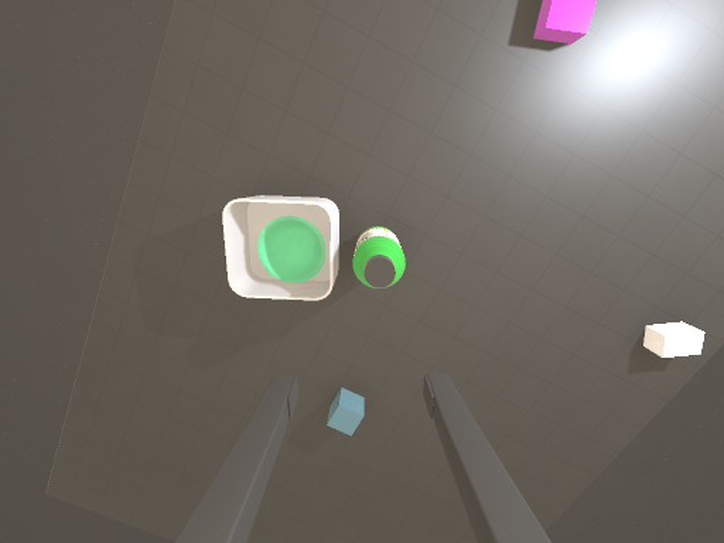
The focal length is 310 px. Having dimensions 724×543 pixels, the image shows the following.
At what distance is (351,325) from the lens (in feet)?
1.442

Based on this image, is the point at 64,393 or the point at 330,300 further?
the point at 64,393

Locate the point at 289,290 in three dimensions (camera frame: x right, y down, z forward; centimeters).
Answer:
(-8.8, 2.3, 38.1)

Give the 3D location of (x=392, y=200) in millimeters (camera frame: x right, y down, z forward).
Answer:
(38, -88, 389)

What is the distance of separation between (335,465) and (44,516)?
7.420ft

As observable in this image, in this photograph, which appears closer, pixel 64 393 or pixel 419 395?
pixel 419 395

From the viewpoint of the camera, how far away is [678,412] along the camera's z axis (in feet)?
4.514

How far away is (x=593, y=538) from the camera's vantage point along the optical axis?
1.605 m

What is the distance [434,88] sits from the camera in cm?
35.2

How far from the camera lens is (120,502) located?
0.550m

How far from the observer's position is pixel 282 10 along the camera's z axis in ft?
1.101

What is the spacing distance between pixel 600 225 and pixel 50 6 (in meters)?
1.650

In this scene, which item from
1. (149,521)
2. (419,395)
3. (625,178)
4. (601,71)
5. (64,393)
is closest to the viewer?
(601,71)

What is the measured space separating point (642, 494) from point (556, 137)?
2.027m

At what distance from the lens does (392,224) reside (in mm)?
397

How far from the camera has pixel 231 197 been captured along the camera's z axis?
39.4cm

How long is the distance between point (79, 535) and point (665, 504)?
303.9cm
